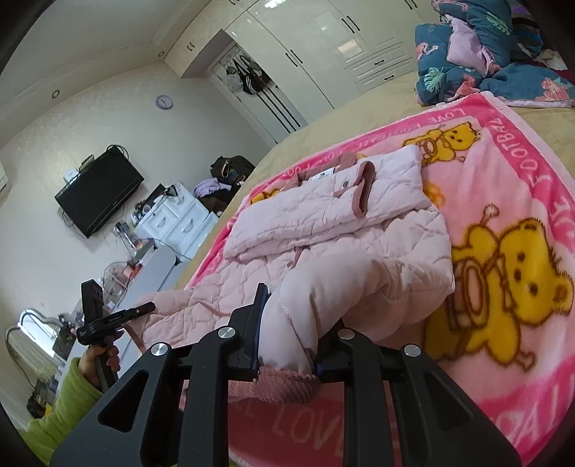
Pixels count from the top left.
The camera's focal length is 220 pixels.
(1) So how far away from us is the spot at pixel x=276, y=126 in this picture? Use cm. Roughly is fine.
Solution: 327 cm.
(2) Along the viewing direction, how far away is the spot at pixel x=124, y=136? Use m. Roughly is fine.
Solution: 1.66 m.
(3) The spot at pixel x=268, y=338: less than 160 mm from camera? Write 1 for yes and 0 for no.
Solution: 1
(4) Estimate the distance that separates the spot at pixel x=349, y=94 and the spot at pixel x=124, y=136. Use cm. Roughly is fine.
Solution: 253 cm.
